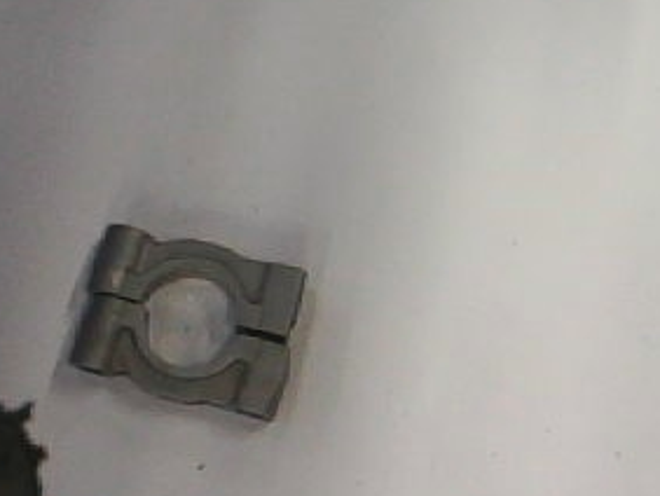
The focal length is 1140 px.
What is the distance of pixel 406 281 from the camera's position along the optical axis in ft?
1.03

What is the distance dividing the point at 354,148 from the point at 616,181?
0.250 ft

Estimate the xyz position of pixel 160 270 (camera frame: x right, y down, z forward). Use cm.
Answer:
(-4.3, 0.6, 29.9)

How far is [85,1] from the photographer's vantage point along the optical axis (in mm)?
331

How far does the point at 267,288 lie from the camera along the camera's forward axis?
29.9 cm

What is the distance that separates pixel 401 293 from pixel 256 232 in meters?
0.04

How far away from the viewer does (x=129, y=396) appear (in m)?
0.30

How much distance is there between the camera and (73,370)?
0.30 meters

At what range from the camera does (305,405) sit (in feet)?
0.99

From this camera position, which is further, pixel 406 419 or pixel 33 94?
pixel 33 94

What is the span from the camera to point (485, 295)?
0.31 m

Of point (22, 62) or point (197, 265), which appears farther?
point (22, 62)

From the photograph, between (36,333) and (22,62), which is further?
(22,62)

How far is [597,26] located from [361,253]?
102 millimetres

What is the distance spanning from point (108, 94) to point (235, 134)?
0.04m

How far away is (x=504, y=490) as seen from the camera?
0.980 feet

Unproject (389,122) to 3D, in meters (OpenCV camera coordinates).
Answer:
(0.017, -0.036, 0.326)

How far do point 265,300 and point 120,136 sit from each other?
0.06 meters

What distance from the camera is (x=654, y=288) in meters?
0.32

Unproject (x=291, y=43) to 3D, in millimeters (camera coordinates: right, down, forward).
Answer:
(-11, -59, 331)

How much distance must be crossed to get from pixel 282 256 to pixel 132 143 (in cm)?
5.1
